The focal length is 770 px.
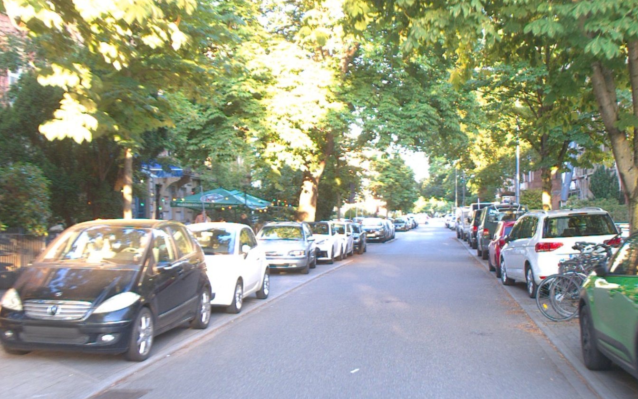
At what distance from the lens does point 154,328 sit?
905 cm

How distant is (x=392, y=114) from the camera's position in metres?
31.2

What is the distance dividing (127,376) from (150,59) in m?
7.84

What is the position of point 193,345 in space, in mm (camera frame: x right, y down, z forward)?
(-1602, 1781, 9705)

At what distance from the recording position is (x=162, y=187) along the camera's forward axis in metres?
44.5

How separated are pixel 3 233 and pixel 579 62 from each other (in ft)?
39.2

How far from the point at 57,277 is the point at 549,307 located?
287 inches

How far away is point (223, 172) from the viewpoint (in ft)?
164

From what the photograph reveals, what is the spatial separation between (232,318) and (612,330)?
6.42 m

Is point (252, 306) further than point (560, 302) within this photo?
Yes

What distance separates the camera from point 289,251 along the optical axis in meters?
21.5

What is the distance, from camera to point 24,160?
19.6 m

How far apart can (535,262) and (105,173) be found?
453 inches

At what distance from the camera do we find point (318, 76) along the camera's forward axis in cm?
3063

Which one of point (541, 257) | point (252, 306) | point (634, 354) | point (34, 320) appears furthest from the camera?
point (541, 257)

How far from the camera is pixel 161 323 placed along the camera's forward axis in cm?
967

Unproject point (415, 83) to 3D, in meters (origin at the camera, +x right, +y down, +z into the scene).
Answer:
(4.04, -4.61, 32.66)

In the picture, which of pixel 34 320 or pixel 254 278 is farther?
pixel 254 278

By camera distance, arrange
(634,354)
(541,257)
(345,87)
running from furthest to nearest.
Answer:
(345,87)
(541,257)
(634,354)

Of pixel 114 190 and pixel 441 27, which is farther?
pixel 114 190

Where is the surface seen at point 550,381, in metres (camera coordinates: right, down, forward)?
(2.25, 1.69, 7.57)

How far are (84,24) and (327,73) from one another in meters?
21.4

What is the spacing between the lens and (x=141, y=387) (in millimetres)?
7429
